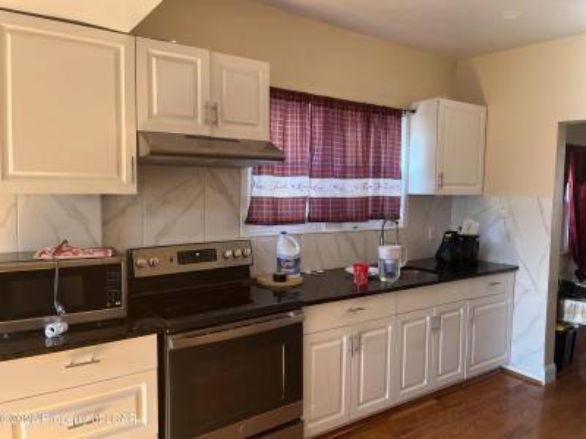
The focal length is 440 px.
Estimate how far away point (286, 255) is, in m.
2.878
